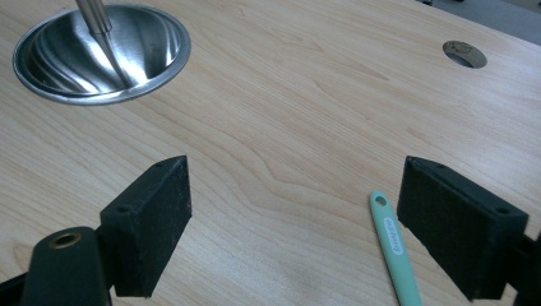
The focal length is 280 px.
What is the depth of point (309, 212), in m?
0.186
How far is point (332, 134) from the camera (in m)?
0.226
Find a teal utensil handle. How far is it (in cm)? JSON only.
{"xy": [388, 228], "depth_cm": 17.7}
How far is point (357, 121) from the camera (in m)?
0.237
